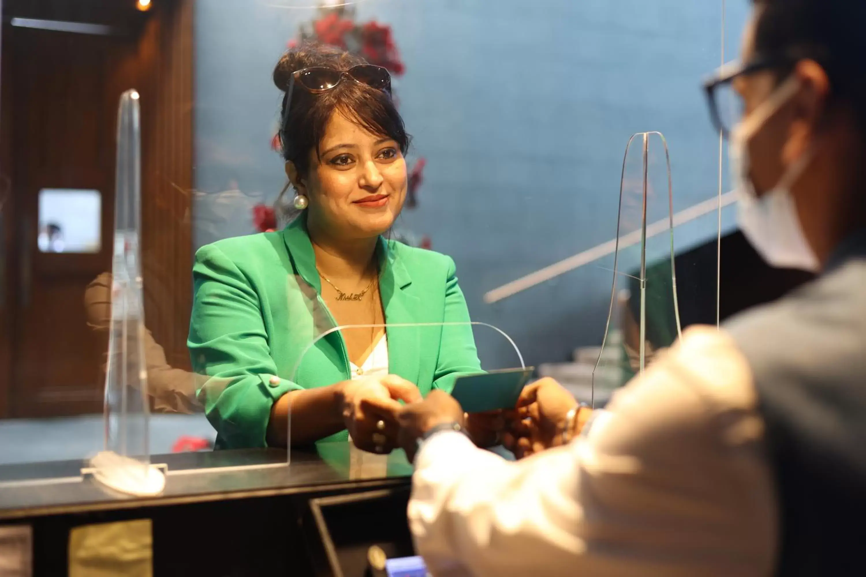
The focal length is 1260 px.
Input: How broad is the woman in green blazer at pixel column 309, row 273?
Output: approx. 0.37 m
Input: Which is at a greater distance from the camera, the black eyeglasses at pixel column 332, row 81 or the clear plastic shield at pixel column 126, row 329?
Output: the black eyeglasses
Input: Which object is bigger overall: the black eyeglasses at pixel column 332, row 81 or the clear plastic shield at pixel column 126, row 329?
Output: the clear plastic shield
Input: Is the white face mask at pixel column 774, row 203 nearer to the camera than the woman in green blazer at pixel column 309, row 273, or the other way round?
Output: the white face mask
